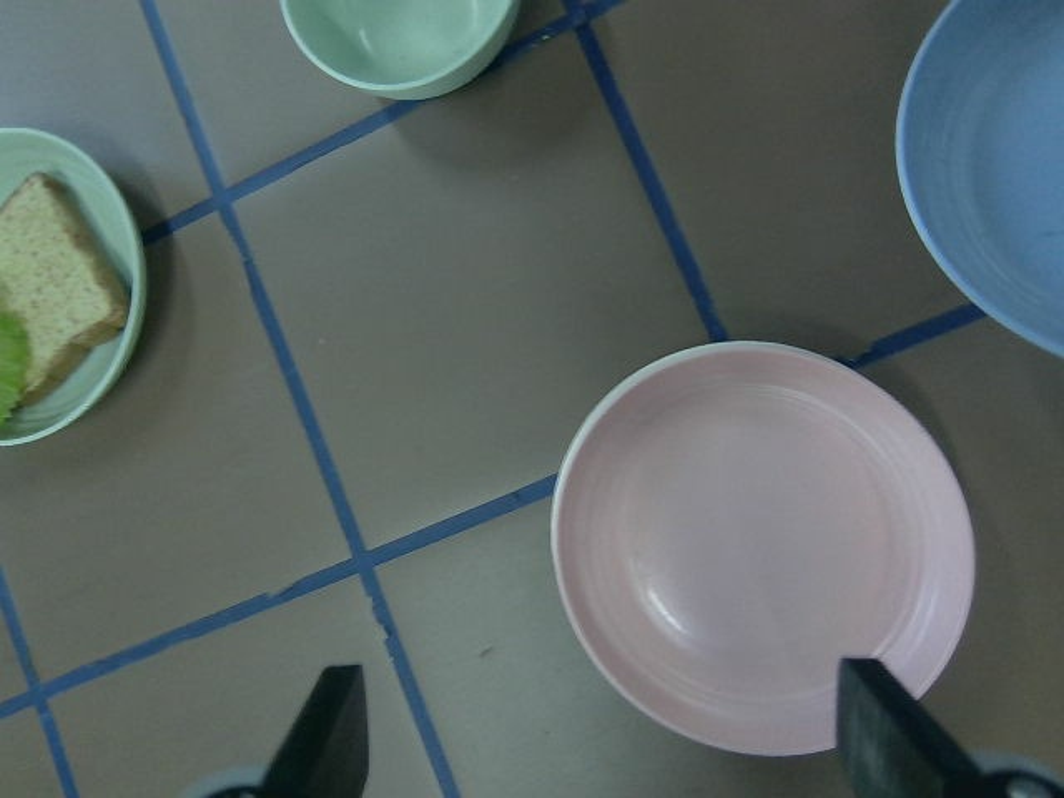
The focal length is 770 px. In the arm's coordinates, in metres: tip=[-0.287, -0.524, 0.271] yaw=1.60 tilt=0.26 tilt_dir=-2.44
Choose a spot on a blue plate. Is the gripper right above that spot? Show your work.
Blue plate: pixel (981, 117)
Spot straight below the gripper: (645, 548)
Offset right in the picture ~ 0.178 m
Offset up in the picture ~ 0.219 m
Picture right, in the arm's axes = (cos(yaw), sin(yaw)) = (cos(1.60), sin(1.60)) = (-0.029, 1.000)
Picture up, in the arm's axes = (-sin(yaw), cos(yaw)) = (-1.000, -0.029)
Move = offset right * picture right + offset up * picture up = 0.178 * (-0.029, 1.000) + 0.219 * (-1.000, -0.029) = (-0.224, 0.172) m
New position = tip + move = (-0.287, -0.524) + (-0.224, 0.172) = (-0.511, -0.352) m
Length of the move = sqrt((-0.224)**2 + 0.172**2) = 0.282 m
Lined up (within 0.02 m)? 0.282 >= 0.02, so no
